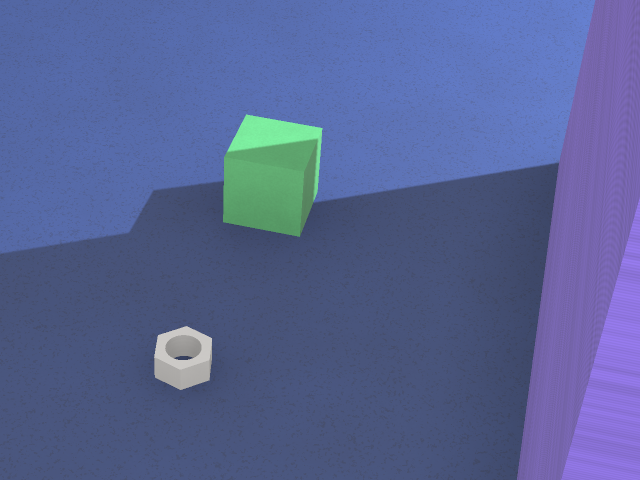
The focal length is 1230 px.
Prompt: Say which is nearer to the lens: the nut near (183, 369) or the point at (290, 215).
Response: The nut near (183, 369), it seems.

Prompt: distance camera the cube near (271, 175)
Round it.
Response: About 49 centimeters.

Prompt: From the camera's point of view, is the point at (560, 411) more than 70 centimeters away?
Response: No.

Prompt: Tell me if the point at (319, 353) is nearer to the camera than 20 centimeters.
Response: No.

Prompt: How far into the scene is the point at (603, 6), counting from the camera? Round it.
Response: The camera is 43 centimeters from the point at (603, 6).

